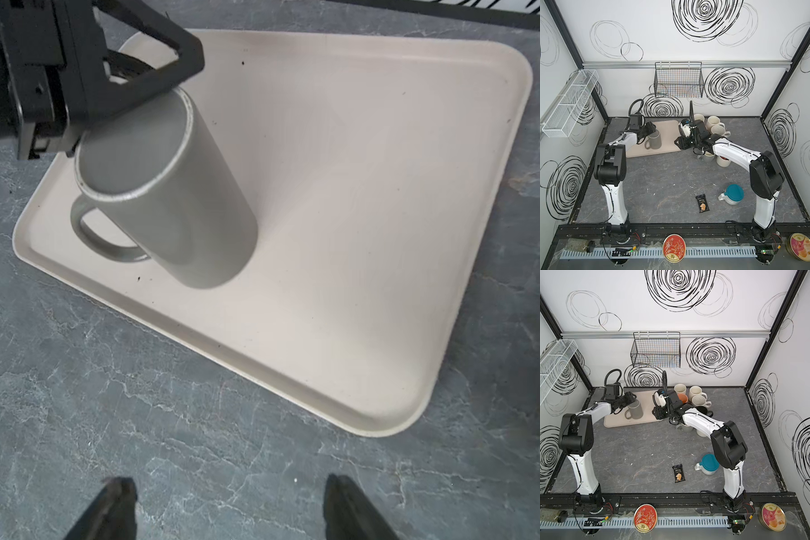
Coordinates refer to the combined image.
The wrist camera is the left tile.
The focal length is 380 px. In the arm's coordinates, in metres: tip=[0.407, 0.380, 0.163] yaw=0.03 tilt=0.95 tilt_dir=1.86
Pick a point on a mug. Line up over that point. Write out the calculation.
Mug: at (170, 191)
Where the gripper would land: (311, 477)
Error right in the picture: about -0.044 m
Error up in the picture: about 0.127 m
Picture right, in the arm's axes = (cos(yaw), sin(yaw)) = (cos(0.03), sin(0.03)) = (1.000, 0.030)
Picture up, in the arm's axes = (-sin(yaw), cos(yaw)) = (-0.030, 1.000)
Move = error right * picture right + error up * picture up = -0.044 * (1.000, 0.030) + 0.127 * (-0.030, 1.000) = (-0.048, 0.126) m
New position = tip + move = (0.407, 0.380) + (-0.048, 0.126) = (0.359, 0.506) m
Distance to move = sqrt((-0.048)^2 + 0.126^2) = 0.135 m
Lined up before the move (within 0.02 m)? 0.135 >= 0.02, so no
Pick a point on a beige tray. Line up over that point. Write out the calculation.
Beige tray: at (374, 180)
Where the gripper would land: (311, 477)
Error right in the picture: about 0.063 m
Error up in the picture: about 0.179 m
Picture right, in the arm's axes = (cos(yaw), sin(yaw)) = (cos(0.03), sin(0.03)) = (1.000, 0.030)
Picture up, in the arm's axes = (-sin(yaw), cos(yaw)) = (-0.030, 1.000)
Move = error right * picture right + error up * picture up = 0.063 * (1.000, 0.030) + 0.179 * (-0.030, 1.000) = (0.058, 0.181) m
New position = tip + move = (0.407, 0.380) + (0.058, 0.181) = (0.465, 0.561) m
Distance to move = sqrt(0.058^2 + 0.181^2) = 0.190 m
Lined up before the move (within 0.02 m)? 0.190 >= 0.02, so no
